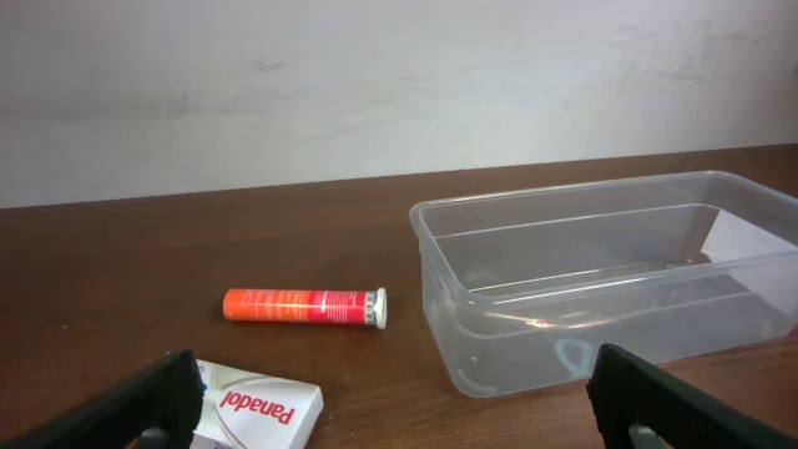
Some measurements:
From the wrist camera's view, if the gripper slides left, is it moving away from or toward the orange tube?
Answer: toward
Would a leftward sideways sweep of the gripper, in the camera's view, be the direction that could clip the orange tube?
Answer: yes
